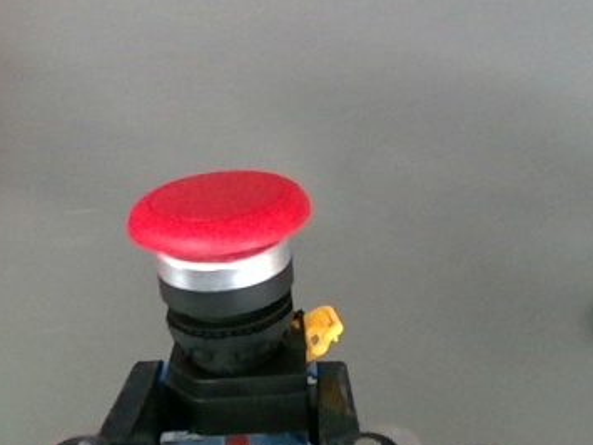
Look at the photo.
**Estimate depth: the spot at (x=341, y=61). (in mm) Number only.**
306

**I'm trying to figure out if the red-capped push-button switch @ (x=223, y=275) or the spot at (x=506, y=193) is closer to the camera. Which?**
red-capped push-button switch @ (x=223, y=275)

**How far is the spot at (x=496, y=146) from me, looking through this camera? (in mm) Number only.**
318

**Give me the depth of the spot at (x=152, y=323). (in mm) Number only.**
376

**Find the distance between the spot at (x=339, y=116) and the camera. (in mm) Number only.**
317

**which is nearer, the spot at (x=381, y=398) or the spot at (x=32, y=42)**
spot at (x=32, y=42)

